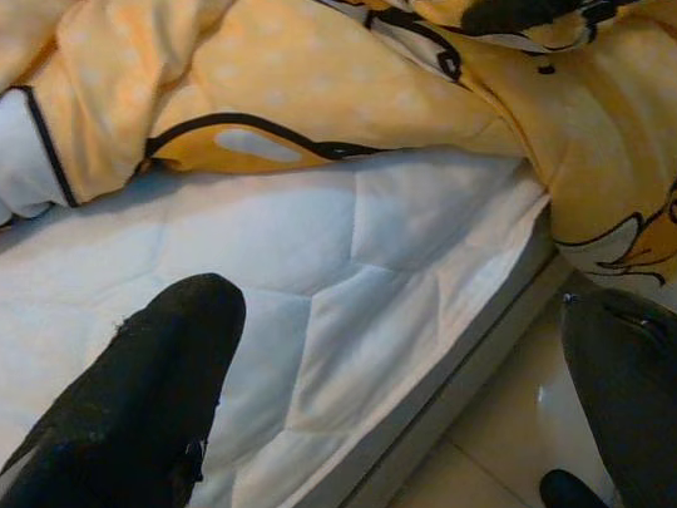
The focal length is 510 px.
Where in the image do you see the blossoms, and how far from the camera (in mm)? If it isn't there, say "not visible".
not visible
what depth is the white mattress near [329, 289] at
If it isn't there, say "not visible".
Depth: 322 millimetres.
